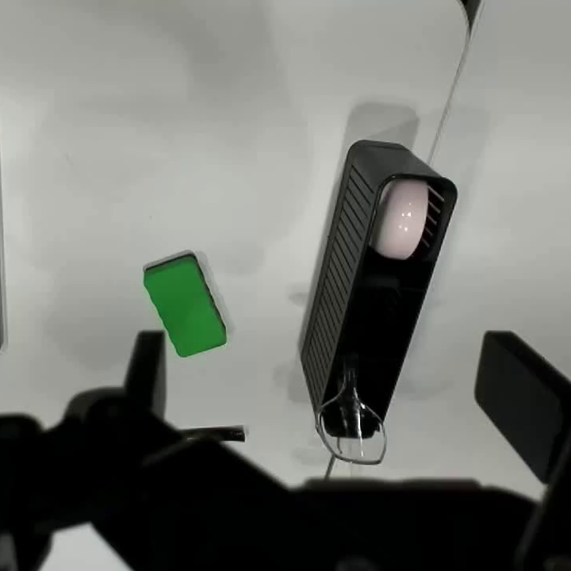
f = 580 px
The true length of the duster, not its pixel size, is 4.2 inches.
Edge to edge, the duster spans 2.4 inches.
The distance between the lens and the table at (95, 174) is 21.1 inches.
